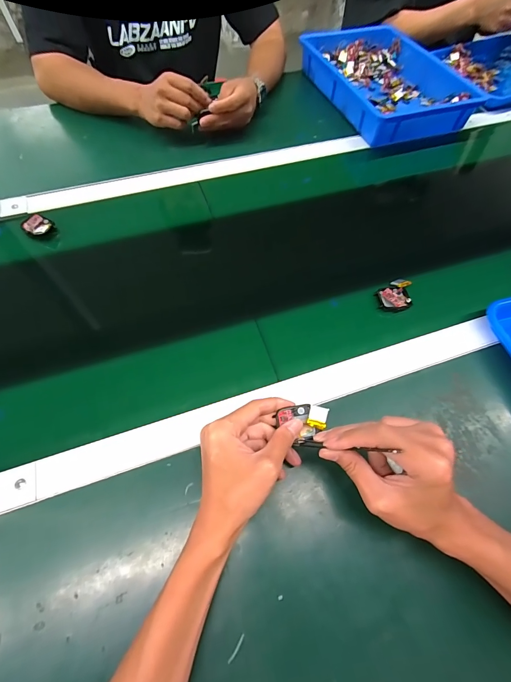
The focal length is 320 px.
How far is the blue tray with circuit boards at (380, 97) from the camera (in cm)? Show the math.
Opposite edges: (312, 32), (448, 134)
True size ≈ 37.0 cm
Size in the image = sqrt((448 - 312)^2 + (134 - 32)^2) = 170 px
Depth = focal length * true size / size in the image = 320 * 37.0 / 170 = 69.6 cm
